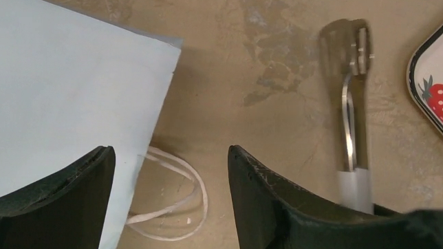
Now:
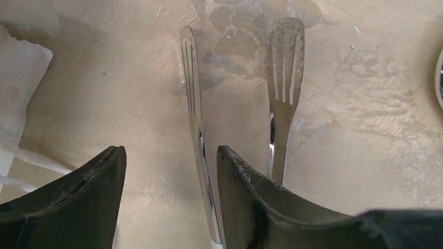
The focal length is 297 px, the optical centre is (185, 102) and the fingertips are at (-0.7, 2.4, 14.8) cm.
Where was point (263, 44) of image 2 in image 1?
[293, 70]
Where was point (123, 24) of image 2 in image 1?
[207, 64]
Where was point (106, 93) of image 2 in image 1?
[198, 107]
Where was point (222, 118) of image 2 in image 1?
[271, 120]
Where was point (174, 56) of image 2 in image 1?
[238, 81]
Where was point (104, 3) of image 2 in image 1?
[195, 53]
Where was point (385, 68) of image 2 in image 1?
[374, 80]
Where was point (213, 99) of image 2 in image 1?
[264, 107]
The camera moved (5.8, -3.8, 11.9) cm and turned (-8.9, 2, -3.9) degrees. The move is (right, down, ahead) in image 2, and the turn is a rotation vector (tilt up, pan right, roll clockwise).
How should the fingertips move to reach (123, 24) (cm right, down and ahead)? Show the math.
Same point in image 1: (207, 64)
Lens distortion: small
Without the rotation = (207, 64) rotated by (8.9, -2, 3.9) degrees = (201, 17)
Shift in x = 201 - 123 = 78 px
Pixels from centre = 201 - 185 = 16 px
Depth = (focal length · move right - pixels from centre · move ahead) / shift = (297 · 5.8 - 16 · 11.9) / 78 = (1722.6 - 190.4) / 78 = 1532.2 / 78 = 19.6 cm
Right of the camera = (x - centre x) · depth / focal length = (123 - 185) · 19.6 / 297 = -4.1 cm
Down from the camera = (y - centre y) · depth / focal length = (24 - 102) · 19.6 / 297 = -5.1 cm
From the fingertips = (right, down, depth) - fingertips = (-4.1, -5.1, 19.6) - (-0.7, 2.4, 14.8) = (-3.4, -7.5, 4.8) cm
Between the fingers? no
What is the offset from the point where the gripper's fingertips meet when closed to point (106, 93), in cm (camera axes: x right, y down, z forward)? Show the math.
Same point in image 1: (198, 107)
Lens distortion: small
Without the rotation = (198, 107) rotated by (8.9, -2, 3.9) degrees = (189, 61)
Shift in x = 189 - 106 = 83 px
Pixels from centre = 189 - 185 = 4 px
Depth = (focal length · move right - pixels from centre · move ahead) / shift = (297 · 5.8 - 4 · 11.9) / 83 = (1722.6 - 47.6) / 83 = 1675 / 83 = 20.2 cm
Right of the camera = (x - centre x) · depth / focal length = (106 - 185) · 20.2 / 297 = -5.4 cm
Down from the camera = (y - centre y) · depth / focal length = (93 - 102) · 20.2 / 297 = -0.6 cm
From the fingertips = (right, down, depth) - fingertips = (-5.4, -0.6, 20.2) - (-0.7, 2.4, 14.8) = (-4.7, -3.0, 5.4) cm
Between the fingers? no
